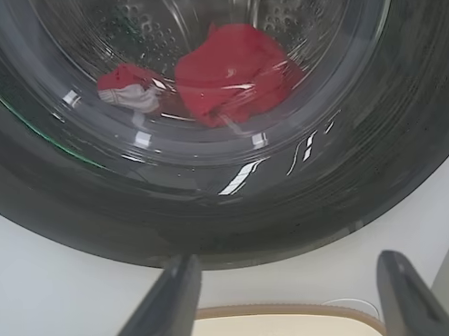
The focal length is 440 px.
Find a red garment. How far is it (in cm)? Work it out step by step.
Position in the image: (236, 77)
Opposite edges: (191, 112), (275, 41)
Apparent size = √((275 - 191)² + (112 - 41)²) = 110 px
Physical size ≈ 11.2 cm
Depth = focal length · physical size / apparent size = 440 · 11.2 / 110 = 44.8 cm
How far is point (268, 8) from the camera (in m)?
0.418
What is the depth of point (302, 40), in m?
0.426
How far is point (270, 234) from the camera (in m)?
0.417
